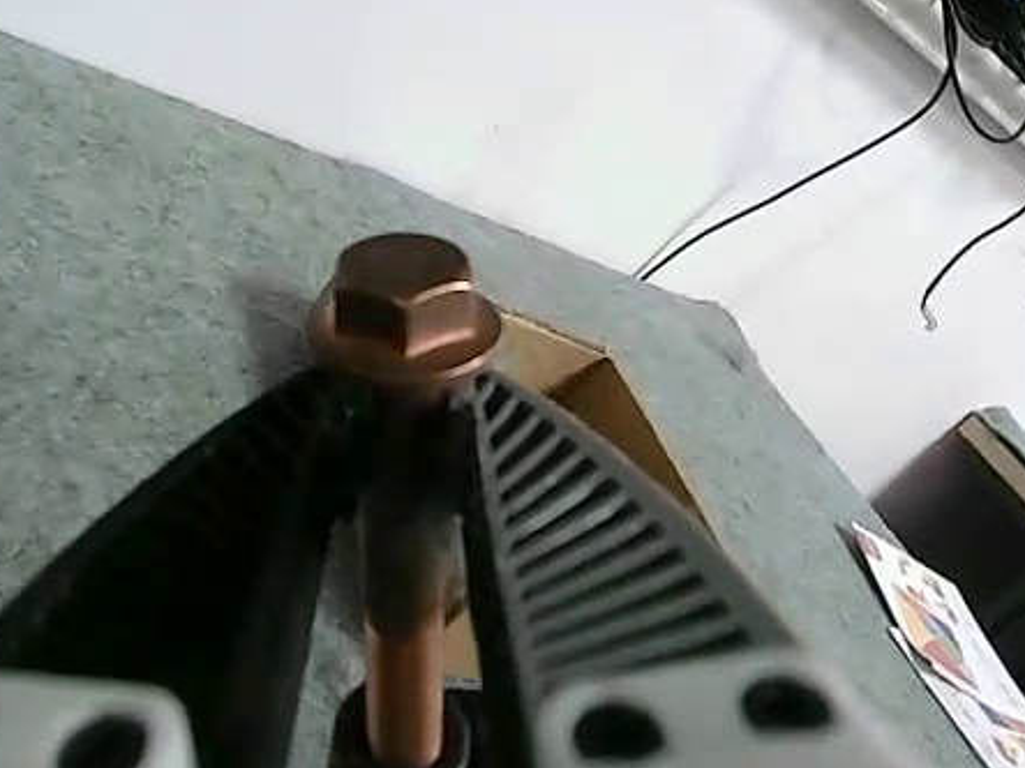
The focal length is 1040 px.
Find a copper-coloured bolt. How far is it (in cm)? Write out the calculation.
Position in the image: (400, 317)
Endpoints: (330, 281), (495, 343)
Size in the image = √((495 − 330)² + (343 − 281)²) = 176 px
Actual size ≈ 2.1 cm
Distance = focal length × actual size ÷ size in the image = 1040 × 2.1 ÷ 176 = 12.4 cm
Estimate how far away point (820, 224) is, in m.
0.849
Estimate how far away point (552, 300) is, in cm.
64.2
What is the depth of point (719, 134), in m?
0.743
